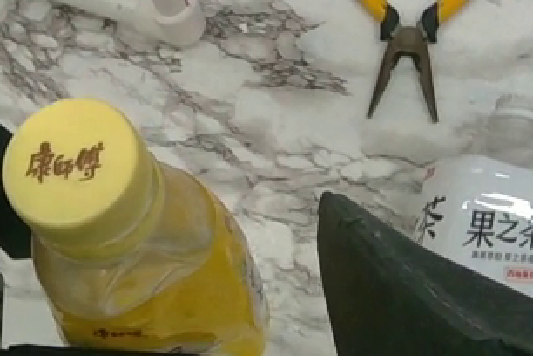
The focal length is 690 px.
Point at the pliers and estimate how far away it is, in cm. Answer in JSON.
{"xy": [406, 41], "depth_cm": 46.6}
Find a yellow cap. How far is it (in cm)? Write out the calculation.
Location: (79, 166)
Edge pixels: (30, 119), (132, 232)
Apparent span = √((132 - 30)² + (232 - 119)²) = 152 px
Real span ≈ 3.2 cm
Distance = focal length × real span / apparent span = 690 × 3.2 / 152 = 14.5 cm
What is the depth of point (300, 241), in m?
0.45
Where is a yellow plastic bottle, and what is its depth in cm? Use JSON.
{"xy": [143, 266], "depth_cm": 16.1}
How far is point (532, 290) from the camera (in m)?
0.34
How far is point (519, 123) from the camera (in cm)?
40.0
